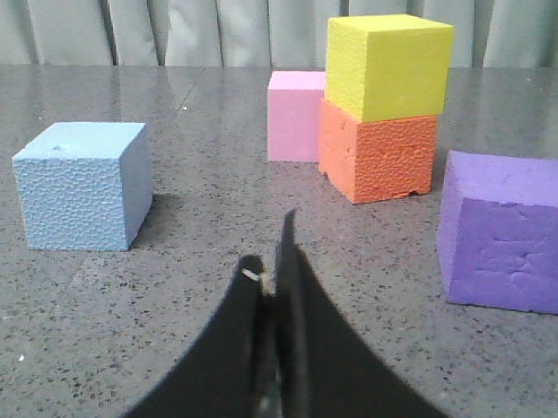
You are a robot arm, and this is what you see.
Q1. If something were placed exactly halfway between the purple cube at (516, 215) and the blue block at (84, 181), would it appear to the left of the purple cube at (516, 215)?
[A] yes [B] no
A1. [A] yes

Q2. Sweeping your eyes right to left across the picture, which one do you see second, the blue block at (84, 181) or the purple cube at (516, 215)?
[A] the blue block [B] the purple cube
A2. [A] the blue block

